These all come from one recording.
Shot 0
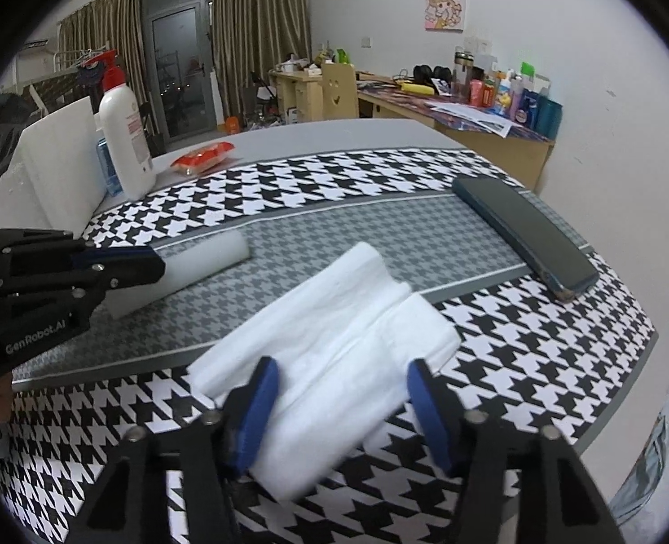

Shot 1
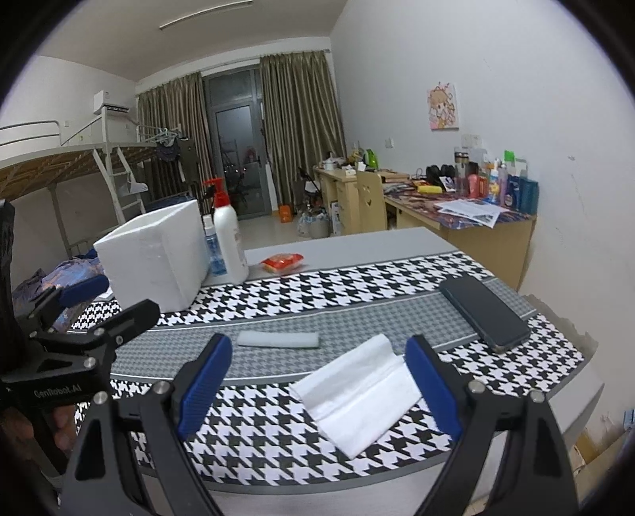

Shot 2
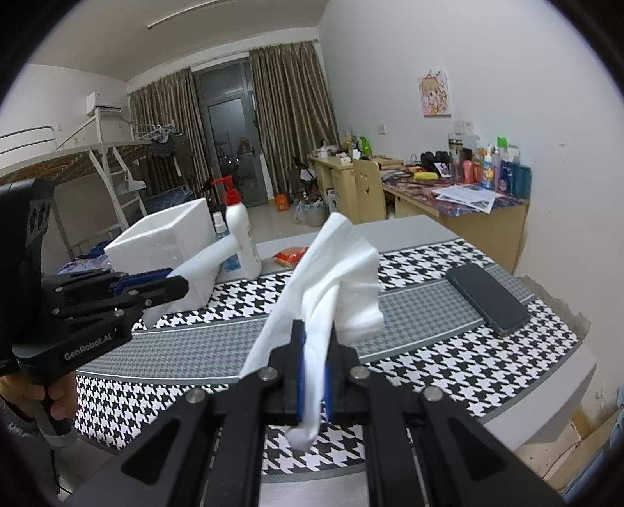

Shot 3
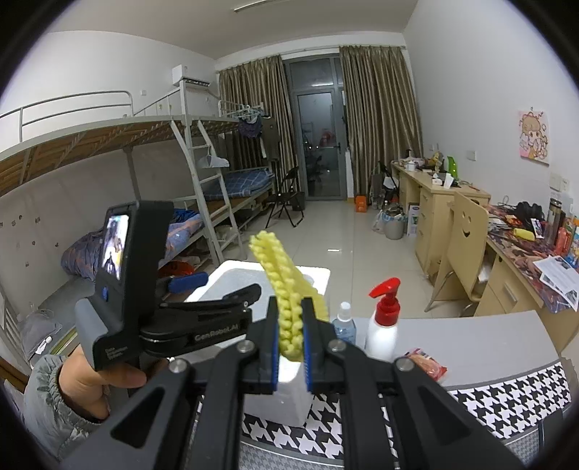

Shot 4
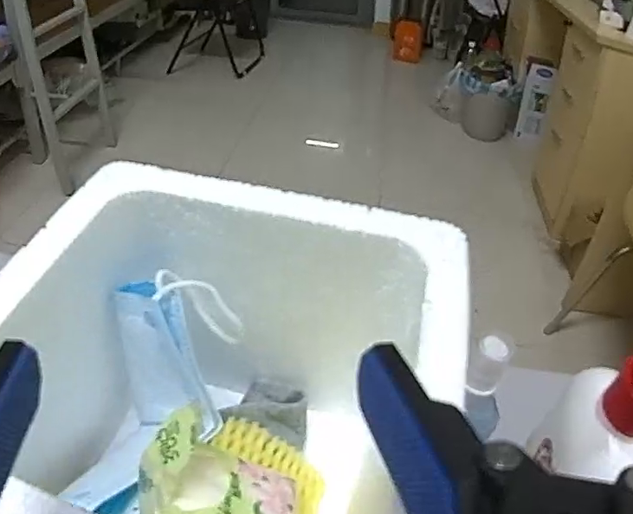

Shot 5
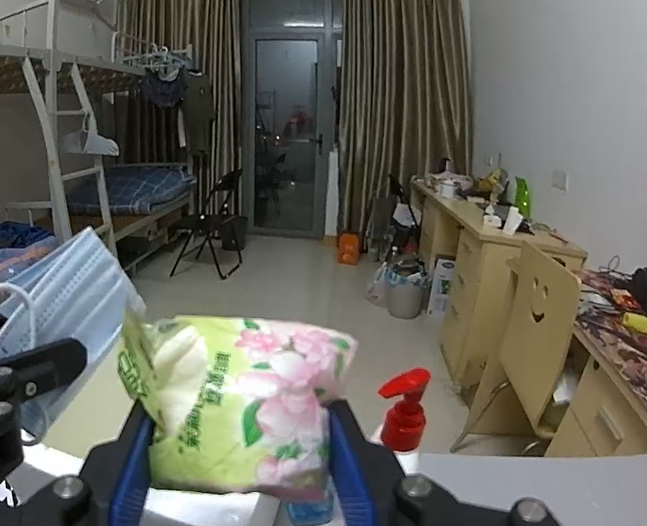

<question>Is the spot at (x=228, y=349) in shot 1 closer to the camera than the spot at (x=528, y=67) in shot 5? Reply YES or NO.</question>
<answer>YES</answer>
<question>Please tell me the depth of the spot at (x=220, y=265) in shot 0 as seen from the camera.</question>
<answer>17.0 centimeters</answer>
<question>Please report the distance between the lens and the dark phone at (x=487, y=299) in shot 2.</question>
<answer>28.1 centimeters</answer>
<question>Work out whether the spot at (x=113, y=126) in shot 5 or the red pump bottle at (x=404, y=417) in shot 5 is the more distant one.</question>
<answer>the spot at (x=113, y=126) in shot 5</answer>
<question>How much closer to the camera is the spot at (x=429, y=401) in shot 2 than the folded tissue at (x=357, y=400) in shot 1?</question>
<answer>14.4 centimeters</answer>
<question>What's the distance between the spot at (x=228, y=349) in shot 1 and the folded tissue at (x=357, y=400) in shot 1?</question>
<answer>15.2 centimeters</answer>
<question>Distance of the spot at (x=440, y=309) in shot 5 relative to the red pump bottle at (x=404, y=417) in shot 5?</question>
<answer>239.7 centimeters</answer>
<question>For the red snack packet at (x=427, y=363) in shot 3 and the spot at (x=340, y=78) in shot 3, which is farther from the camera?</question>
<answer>the spot at (x=340, y=78) in shot 3</answer>
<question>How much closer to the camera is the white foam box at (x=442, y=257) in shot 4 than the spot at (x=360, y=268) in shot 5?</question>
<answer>312.5 centimeters</answer>
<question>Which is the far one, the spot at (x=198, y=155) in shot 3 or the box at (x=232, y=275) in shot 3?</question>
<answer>the spot at (x=198, y=155) in shot 3</answer>
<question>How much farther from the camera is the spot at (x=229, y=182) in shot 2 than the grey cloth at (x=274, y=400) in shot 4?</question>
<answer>10.7 centimeters</answer>
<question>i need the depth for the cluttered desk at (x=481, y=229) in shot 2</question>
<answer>70.0 centimeters</answer>
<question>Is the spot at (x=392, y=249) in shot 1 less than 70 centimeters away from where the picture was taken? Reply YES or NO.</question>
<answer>YES</answer>
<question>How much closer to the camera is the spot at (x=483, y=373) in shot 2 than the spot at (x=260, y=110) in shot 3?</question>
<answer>284.9 centimeters</answer>
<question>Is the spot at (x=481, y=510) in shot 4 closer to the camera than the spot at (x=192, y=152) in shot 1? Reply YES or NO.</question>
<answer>YES</answer>
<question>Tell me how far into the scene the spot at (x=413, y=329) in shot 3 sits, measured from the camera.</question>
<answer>36.1 centimeters</answer>
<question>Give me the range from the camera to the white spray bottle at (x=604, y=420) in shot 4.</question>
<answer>17.6 centimeters</answer>
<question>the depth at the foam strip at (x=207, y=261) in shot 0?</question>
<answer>16.6 centimeters</answer>
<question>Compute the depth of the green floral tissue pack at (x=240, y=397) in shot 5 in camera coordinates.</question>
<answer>9.2 centimeters</answer>
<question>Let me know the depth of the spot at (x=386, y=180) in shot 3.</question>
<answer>270.5 centimeters</answer>
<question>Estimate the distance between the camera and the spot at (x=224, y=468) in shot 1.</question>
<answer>14.9 centimeters</answer>
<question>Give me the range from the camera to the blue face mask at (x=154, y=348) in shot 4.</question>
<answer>23.9 centimeters</answer>
